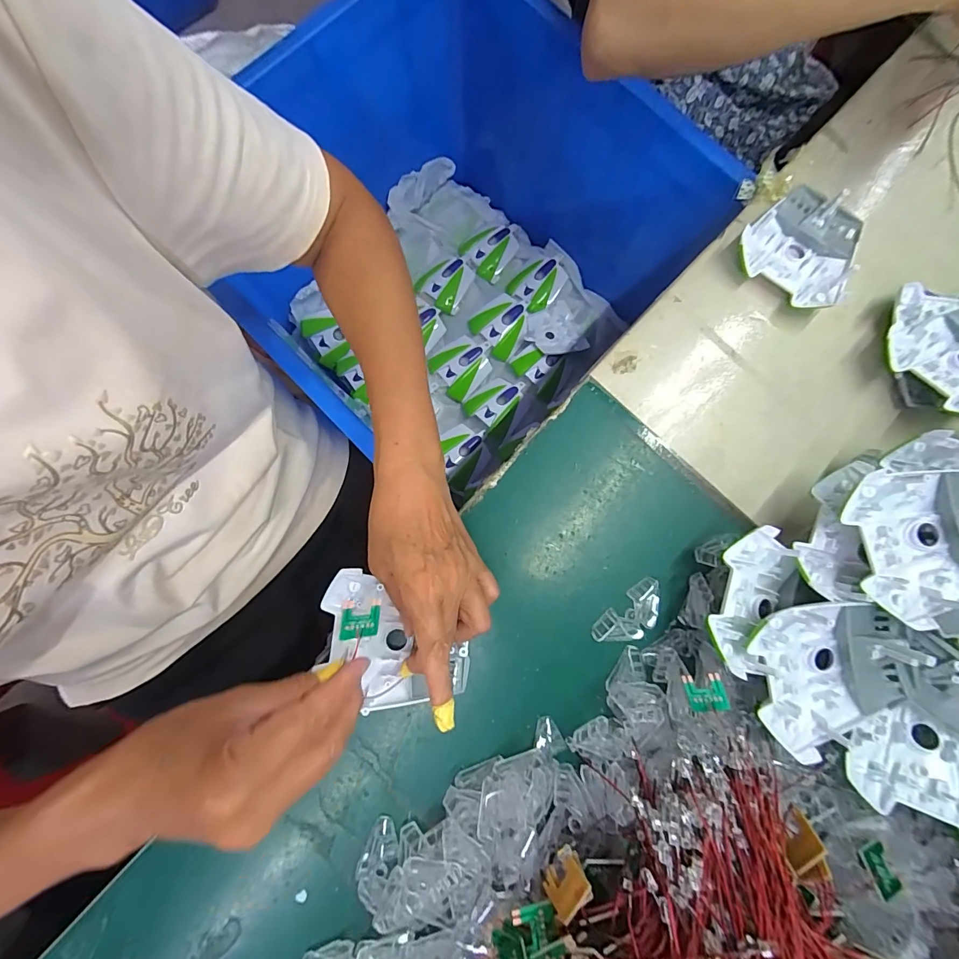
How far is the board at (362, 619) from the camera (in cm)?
25.6
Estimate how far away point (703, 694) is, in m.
0.285
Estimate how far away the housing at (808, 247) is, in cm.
37.1
